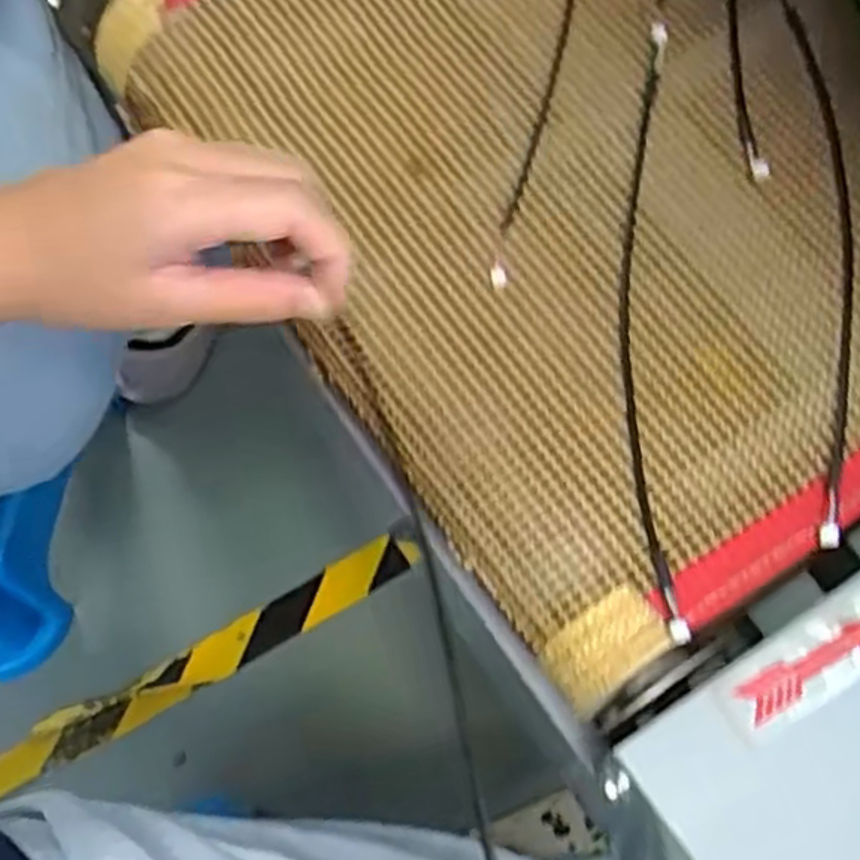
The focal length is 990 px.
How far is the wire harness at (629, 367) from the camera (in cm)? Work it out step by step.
Edge pixels: (652, 18), (676, 645)
Physical size ~ 25.6 cm
Size in the image = sqrt((676 - 652)**2 + (645 - 18)**2) = 627 px
Depth = focal length * physical size / size in the image = 990 * 25.6 / 627 = 40.4 cm
